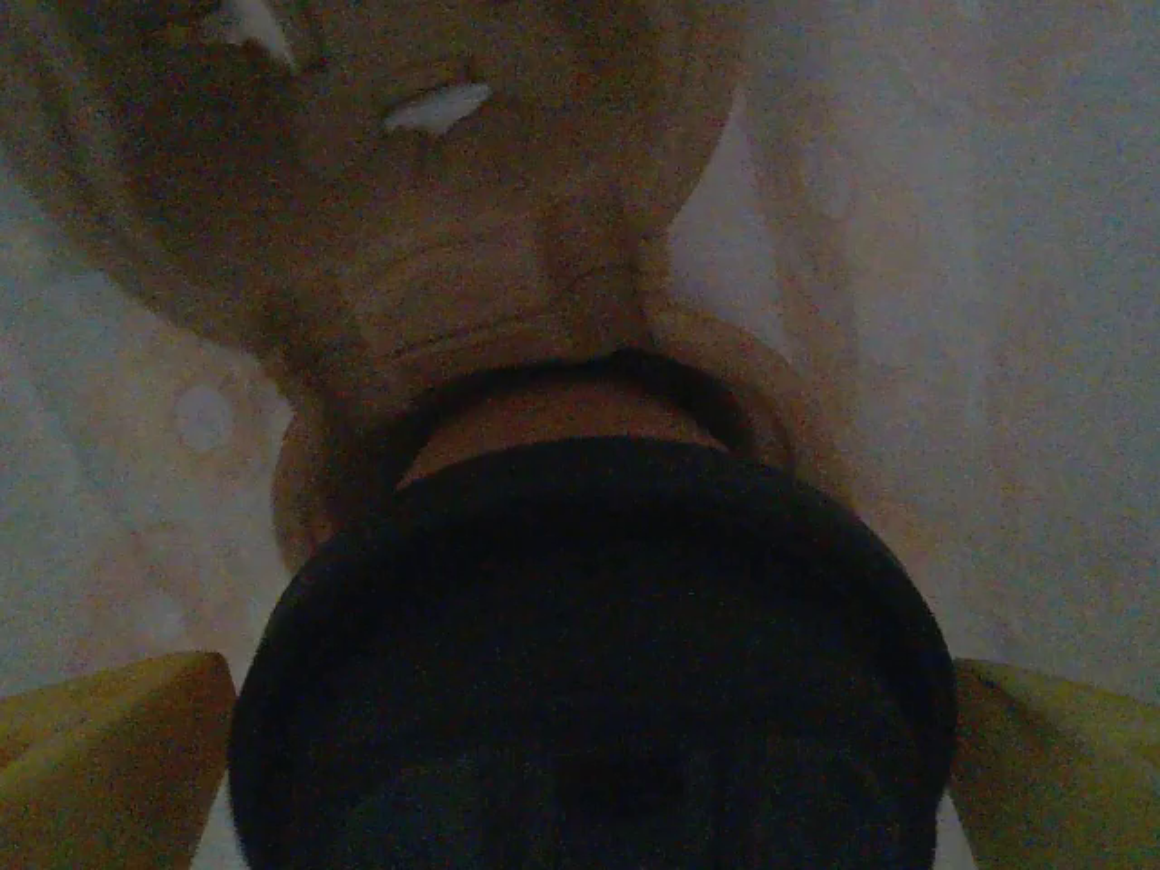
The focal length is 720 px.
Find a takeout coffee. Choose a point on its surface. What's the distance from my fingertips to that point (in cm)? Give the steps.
Where the fingertips would meet: at (586, 689), depth ≈ 9.4 cm
Takeout coffee: at (599, 600), depth ≈ 6.6 cm
Ahead = object depth - fingertip depth = 6.6 - 9.4 = -2.8 cm
Right of the fingertips ≈ 0.1 cm
Down from the fingertips ≈ -1.8 cm
Distance = √(ahead² + right² + down²) = √((-2.8)² + 0.1² + (-1.8)²) = 3.3 cm
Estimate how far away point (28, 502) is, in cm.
18.7
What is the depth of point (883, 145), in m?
0.140
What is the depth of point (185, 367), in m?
0.167
